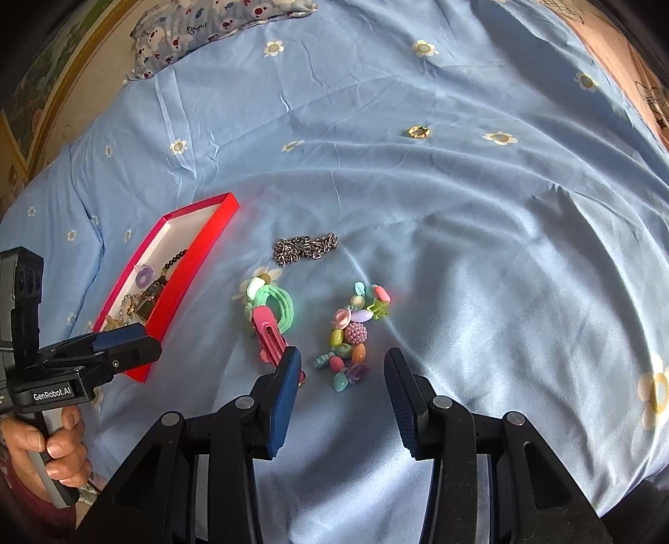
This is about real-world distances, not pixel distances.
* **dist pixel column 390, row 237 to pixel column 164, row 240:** 426 mm
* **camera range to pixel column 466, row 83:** 308 mm
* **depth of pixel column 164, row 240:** 399 mm
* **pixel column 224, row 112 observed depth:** 451 mm
